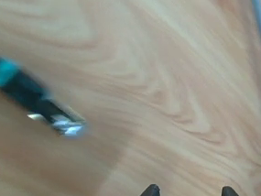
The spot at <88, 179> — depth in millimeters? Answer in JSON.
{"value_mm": 176}
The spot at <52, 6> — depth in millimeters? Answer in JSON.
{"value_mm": 175}
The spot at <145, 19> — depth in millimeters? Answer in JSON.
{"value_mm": 199}
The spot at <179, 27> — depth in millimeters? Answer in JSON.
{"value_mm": 210}
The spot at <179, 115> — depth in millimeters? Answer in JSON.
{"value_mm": 206}
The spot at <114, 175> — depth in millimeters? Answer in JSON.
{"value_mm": 183}
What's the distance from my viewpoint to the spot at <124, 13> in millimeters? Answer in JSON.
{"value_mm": 193}
